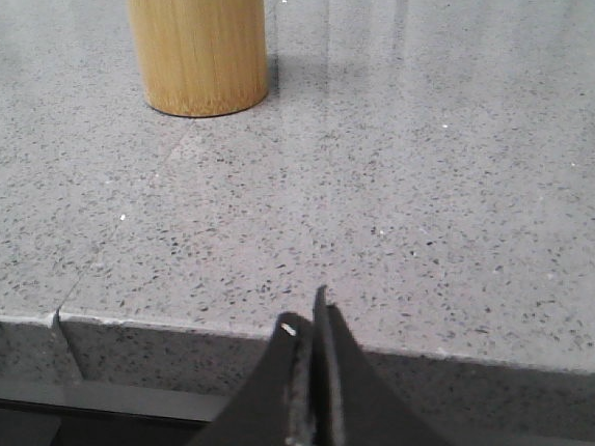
**In this picture, how far from the camera is the surface at [345, 272]? Roughly is fine.**
Roughly 20 cm

**Given the surface at [525, 196] and the surface at [376, 149], return the one farther from the camera.**
The surface at [376, 149]

**farther from camera: the surface at [549, 89] than the surface at [477, 179]?**
Yes

**what is distance of the surface at [275, 144] to the camera
Roughly is fine.**
Roughly 28 cm

